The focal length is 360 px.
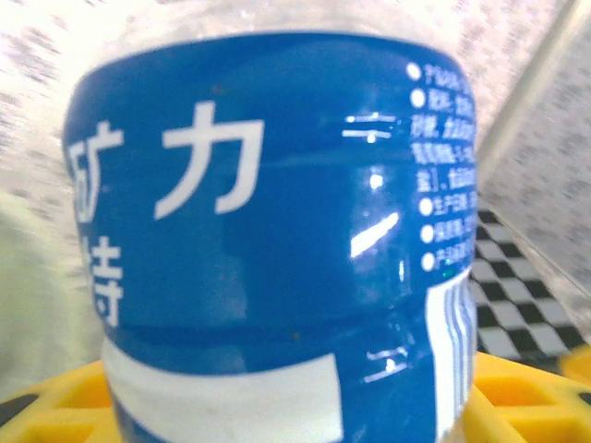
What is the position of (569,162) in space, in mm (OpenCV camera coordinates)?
(507, -112, 675)

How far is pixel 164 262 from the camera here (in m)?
0.049

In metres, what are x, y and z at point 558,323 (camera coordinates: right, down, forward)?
(0.374, 0.147, 0.519)

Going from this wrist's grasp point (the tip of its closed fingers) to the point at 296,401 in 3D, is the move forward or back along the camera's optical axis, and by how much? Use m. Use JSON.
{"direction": "back", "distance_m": 0.047}

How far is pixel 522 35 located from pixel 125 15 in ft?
2.061

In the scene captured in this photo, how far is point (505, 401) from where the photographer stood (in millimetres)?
66

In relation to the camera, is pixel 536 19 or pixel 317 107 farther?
pixel 536 19

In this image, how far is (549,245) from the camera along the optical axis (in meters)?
0.739

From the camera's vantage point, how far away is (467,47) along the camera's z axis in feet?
1.889

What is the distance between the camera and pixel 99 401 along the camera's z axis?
2.62 inches

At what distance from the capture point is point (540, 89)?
68.9cm

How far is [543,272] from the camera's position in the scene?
645 mm

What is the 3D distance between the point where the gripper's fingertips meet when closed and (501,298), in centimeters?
54.0

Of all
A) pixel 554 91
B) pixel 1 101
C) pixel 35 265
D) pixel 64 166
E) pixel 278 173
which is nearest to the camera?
pixel 278 173

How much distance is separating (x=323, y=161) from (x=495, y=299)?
22.63 inches

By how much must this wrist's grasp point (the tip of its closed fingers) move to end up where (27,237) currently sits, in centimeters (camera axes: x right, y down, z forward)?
(-14.9, -2.7, 10.1)

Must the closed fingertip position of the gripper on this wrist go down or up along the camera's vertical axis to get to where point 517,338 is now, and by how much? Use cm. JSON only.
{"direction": "down", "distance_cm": 12.4}

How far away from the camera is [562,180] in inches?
27.23

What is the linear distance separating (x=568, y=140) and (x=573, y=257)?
0.742 ft

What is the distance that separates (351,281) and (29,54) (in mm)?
398

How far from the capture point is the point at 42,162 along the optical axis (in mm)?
387

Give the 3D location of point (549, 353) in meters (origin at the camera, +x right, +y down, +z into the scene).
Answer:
(0.336, 0.176, 0.482)

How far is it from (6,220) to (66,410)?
0.626ft

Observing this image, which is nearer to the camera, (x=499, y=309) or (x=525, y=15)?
(x=499, y=309)

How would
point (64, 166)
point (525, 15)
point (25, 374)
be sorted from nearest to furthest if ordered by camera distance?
1. point (25, 374)
2. point (64, 166)
3. point (525, 15)

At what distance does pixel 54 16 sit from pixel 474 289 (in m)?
0.595
